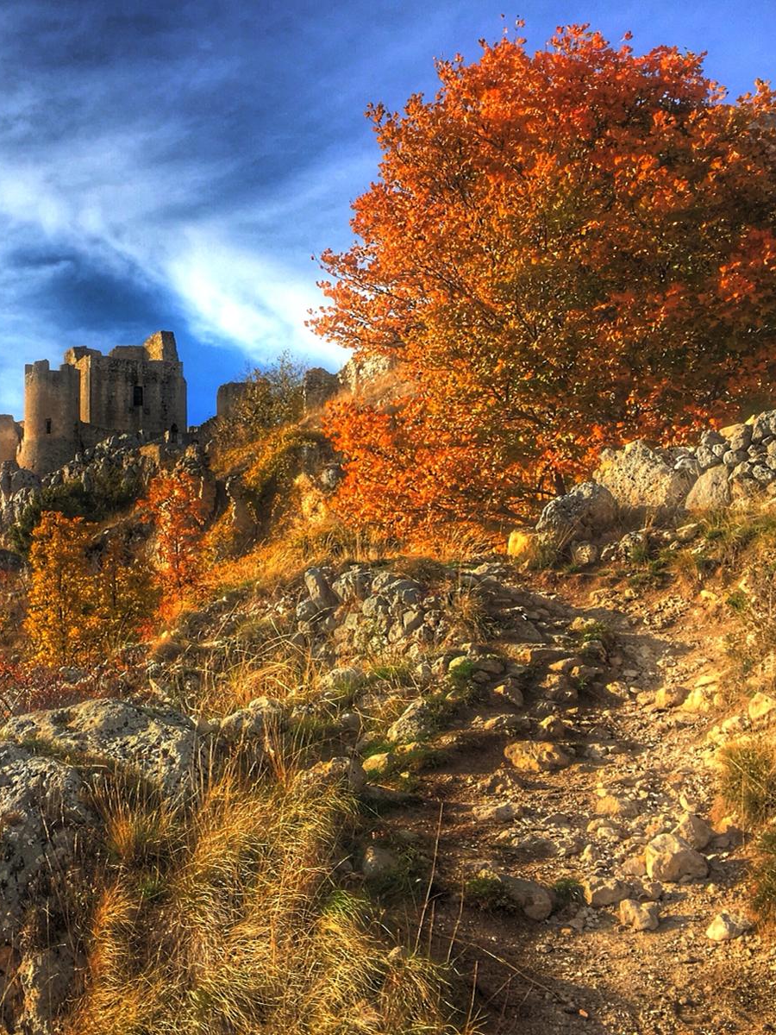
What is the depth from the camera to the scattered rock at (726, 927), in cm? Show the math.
Edges: (706, 937), (751, 922)
Physical size parallel to the image plane ≈ 23.9 cm
Size in the image = √((751 − 706)² + (937 − 922)²) = 47 px
Focal length ≈ 920 px
Distance from the camera = focal length × physical size ÷ size in the image = 920 × 23.9 ÷ 47 = 467.8 cm
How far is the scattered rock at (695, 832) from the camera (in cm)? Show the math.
Edges: (680, 820), (711, 843)
Physical size parallel to the image plane ≈ 22.8 cm
Size in the image = √((711 − 680)² + (843 − 820)²) = 39 px
Distance from the camera = focal length × physical size ÷ size in the image = 920 × 22.8 ÷ 39 = 537.8 cm
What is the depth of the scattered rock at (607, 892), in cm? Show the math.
Edges: (583, 891), (631, 891)
Physical size parallel to the image plane ≈ 26.5 cm
Size in the image = 631 − 583 = 48 px
Distance from the camera = focal length × physical size ÷ size in the image = 920 × 26.5 ÷ 48 = 507.9 cm
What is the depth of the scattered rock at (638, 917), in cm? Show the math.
Edges: (617, 915), (658, 915)
Physical size parallel to the image plane ≈ 21.9 cm
Size in the image = 658 − 617 = 41 px
Distance from the camera = focal length × physical size ÷ size in the image = 920 × 21.9 ÷ 41 = 491.4 cm
